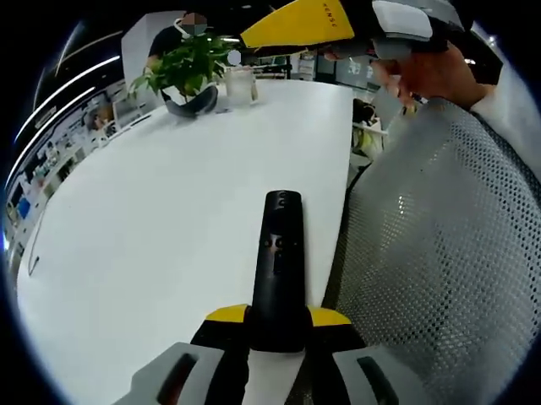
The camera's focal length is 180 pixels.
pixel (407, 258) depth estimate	0.108 m
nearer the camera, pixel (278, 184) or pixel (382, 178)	pixel (382, 178)
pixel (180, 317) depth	0.116 m
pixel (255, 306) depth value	0.108 m
